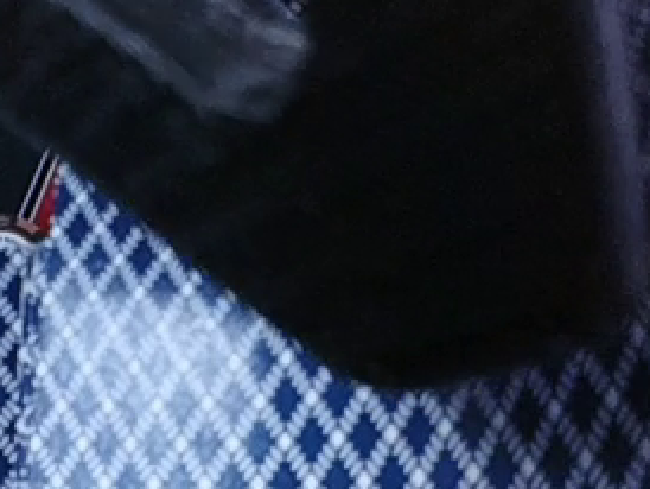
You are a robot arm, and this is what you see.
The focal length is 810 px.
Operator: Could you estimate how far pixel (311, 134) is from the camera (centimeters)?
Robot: 3.3cm.
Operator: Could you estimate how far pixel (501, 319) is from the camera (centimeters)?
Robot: 3.5cm.
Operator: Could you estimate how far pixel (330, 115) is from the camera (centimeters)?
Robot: 3.2cm.
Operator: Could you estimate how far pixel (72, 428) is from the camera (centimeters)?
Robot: 5.4cm.
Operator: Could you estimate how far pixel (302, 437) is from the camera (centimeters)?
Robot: 5.1cm.
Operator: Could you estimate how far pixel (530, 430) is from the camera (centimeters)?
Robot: 4.7cm.
